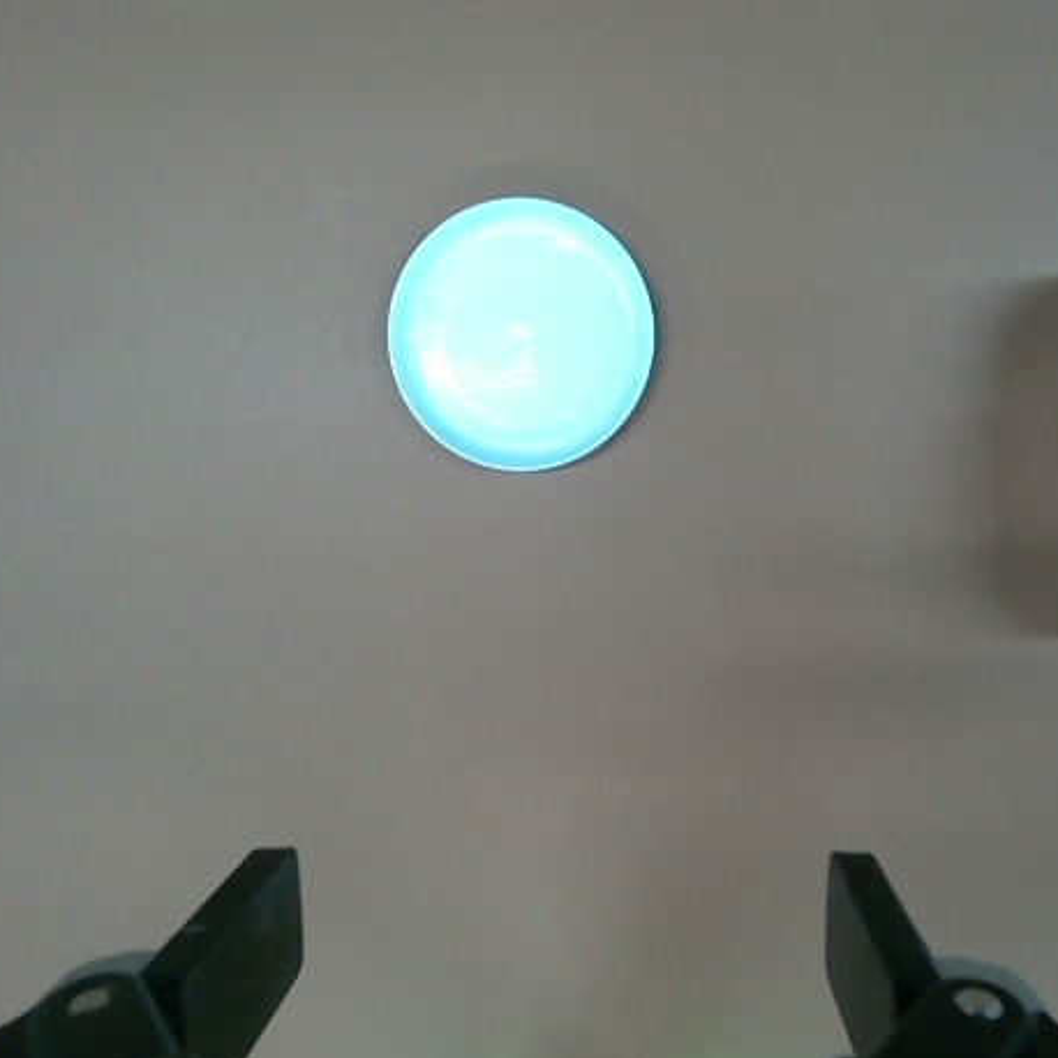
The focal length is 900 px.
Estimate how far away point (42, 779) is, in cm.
69.0
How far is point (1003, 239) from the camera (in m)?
0.62
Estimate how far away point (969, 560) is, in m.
0.65
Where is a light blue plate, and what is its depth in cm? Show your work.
Position in the image: (523, 310)
Endpoints: (520, 199), (520, 470)
Apparent size = 470 - 199 = 271 px
True size ~ 18.5 cm
Distance = focal length * true size / apparent size = 900 * 18.5 / 271 = 61.4 cm
